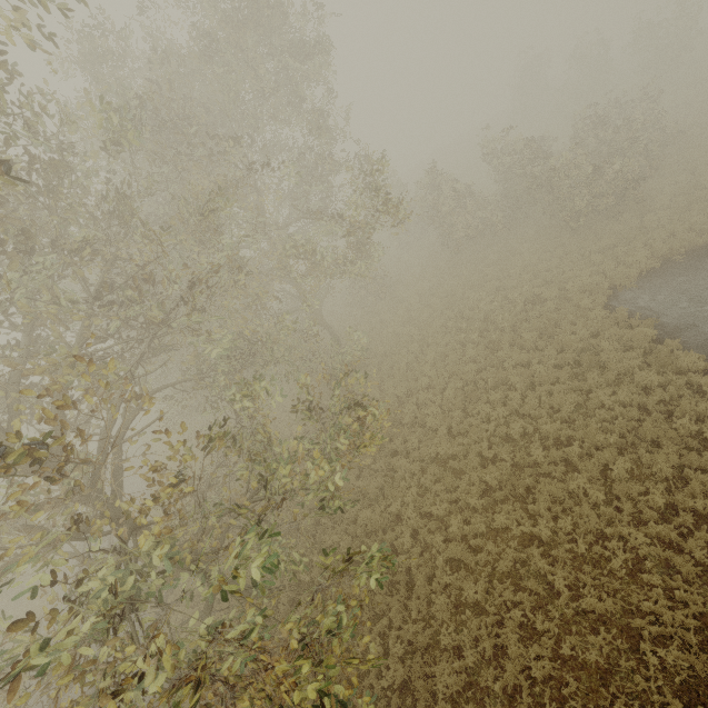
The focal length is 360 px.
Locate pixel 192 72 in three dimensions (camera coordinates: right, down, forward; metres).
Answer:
(-5.64, -9.85, 12.44)

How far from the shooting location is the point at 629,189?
18140 millimetres

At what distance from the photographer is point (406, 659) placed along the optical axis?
9266 mm

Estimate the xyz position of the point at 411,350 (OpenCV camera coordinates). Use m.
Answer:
(3.03, -0.18, 18.61)

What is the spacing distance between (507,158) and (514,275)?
22.7 feet

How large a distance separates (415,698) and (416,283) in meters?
20.2

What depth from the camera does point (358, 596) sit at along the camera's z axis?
10826mm

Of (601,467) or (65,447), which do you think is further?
(601,467)

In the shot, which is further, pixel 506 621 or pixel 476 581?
pixel 476 581

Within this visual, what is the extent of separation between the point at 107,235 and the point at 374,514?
1130cm

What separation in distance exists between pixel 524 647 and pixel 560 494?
393 centimetres

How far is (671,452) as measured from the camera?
951cm

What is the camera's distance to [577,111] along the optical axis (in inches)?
815

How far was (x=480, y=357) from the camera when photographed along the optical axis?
621 inches

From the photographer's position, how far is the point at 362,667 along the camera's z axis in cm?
517

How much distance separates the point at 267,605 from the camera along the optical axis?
11.7 meters

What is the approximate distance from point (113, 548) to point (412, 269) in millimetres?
22777

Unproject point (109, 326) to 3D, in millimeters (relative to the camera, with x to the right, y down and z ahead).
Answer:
(-5458, -622, 7939)

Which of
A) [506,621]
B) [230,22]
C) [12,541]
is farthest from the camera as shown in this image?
[230,22]

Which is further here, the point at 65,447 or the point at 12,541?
the point at 65,447

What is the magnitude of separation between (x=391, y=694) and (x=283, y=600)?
162 inches

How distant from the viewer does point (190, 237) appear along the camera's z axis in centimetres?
1005

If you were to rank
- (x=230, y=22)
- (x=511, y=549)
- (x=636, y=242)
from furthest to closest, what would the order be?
(x=636, y=242) > (x=230, y=22) > (x=511, y=549)
